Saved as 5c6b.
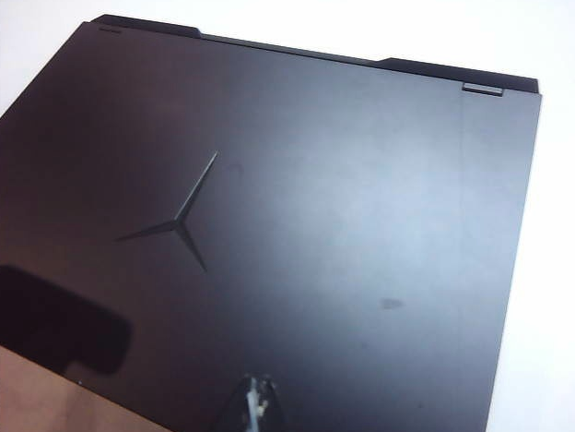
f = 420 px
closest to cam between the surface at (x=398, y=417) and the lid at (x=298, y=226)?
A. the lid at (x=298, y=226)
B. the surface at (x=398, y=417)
B
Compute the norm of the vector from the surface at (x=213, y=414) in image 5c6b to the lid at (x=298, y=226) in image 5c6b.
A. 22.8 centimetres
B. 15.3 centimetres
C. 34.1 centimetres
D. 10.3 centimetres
D
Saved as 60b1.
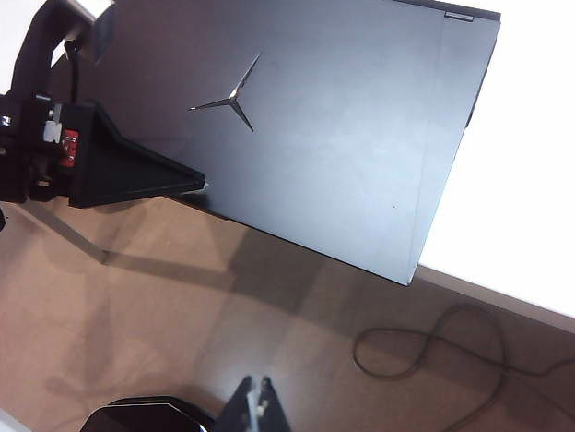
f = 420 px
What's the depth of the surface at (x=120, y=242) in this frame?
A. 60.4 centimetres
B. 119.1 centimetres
B
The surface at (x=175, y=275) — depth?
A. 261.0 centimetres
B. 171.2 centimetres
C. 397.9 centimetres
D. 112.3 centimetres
D
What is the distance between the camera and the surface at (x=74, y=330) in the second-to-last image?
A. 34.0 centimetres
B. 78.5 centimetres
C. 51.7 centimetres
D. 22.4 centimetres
D
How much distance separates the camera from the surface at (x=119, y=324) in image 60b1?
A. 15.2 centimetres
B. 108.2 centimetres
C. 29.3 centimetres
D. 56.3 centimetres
B
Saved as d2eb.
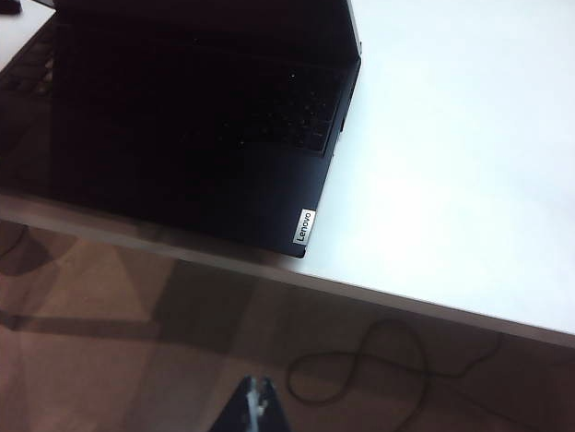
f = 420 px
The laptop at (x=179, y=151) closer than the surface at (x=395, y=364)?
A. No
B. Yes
B
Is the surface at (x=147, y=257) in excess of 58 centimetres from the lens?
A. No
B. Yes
B
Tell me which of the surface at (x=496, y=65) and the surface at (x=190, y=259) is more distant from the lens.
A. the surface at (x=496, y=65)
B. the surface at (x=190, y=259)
A
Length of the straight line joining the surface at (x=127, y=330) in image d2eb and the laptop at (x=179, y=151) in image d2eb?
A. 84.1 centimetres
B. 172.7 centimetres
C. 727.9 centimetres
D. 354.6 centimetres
A
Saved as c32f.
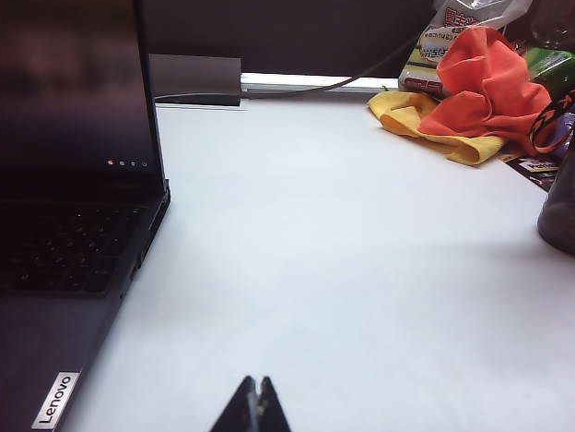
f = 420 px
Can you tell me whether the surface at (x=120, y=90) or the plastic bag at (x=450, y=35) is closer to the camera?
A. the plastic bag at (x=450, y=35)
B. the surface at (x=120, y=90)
B
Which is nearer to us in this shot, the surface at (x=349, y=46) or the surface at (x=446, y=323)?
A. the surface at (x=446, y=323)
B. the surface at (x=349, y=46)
A
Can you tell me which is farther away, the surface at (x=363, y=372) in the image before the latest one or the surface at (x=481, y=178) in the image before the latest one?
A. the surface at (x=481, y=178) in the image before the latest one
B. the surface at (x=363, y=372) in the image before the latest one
B
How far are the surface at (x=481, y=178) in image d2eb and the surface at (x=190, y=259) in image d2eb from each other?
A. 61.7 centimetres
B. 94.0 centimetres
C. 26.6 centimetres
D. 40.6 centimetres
C
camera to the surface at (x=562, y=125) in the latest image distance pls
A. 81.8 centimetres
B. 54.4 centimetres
B
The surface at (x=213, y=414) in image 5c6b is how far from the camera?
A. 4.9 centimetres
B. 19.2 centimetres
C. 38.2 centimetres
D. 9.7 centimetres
B
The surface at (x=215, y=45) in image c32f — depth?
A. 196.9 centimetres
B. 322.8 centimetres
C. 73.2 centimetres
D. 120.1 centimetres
C
